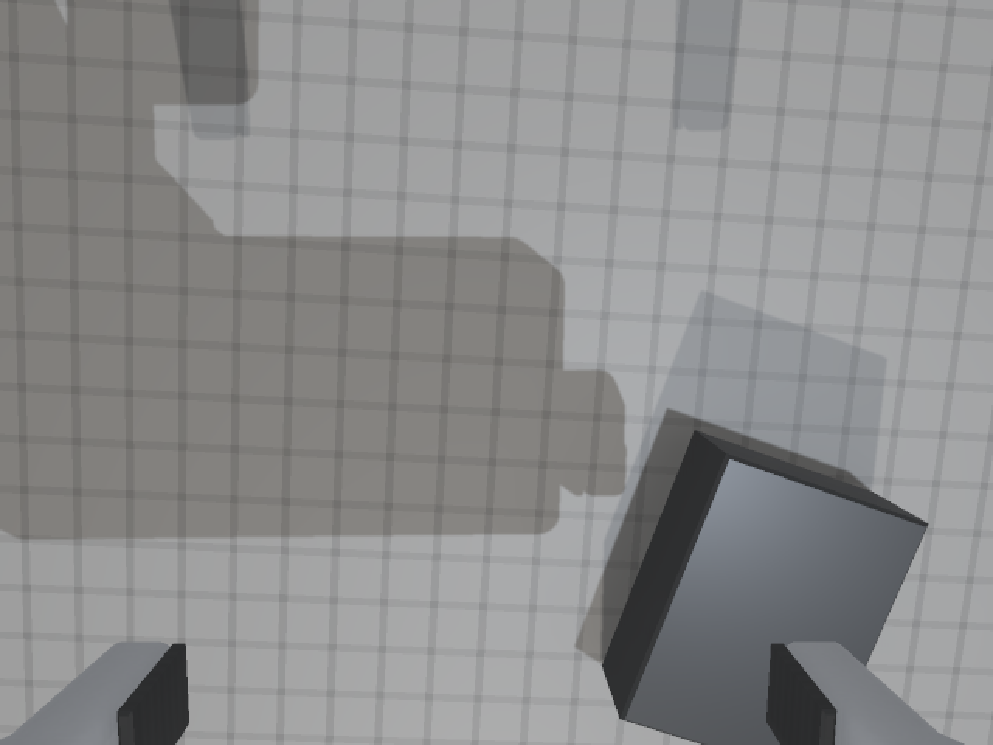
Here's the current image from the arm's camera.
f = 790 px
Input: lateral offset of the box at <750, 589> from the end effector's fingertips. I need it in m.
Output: right by 0.056 m
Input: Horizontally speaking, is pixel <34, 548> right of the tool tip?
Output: no
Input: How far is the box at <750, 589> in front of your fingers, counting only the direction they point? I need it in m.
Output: approx. 0.045 m
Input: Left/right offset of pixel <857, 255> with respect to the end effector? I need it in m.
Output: right by 0.086 m
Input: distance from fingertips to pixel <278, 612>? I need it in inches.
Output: approx. 3.3 in
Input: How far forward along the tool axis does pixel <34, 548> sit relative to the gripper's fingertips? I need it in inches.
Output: approx. 2.6 in
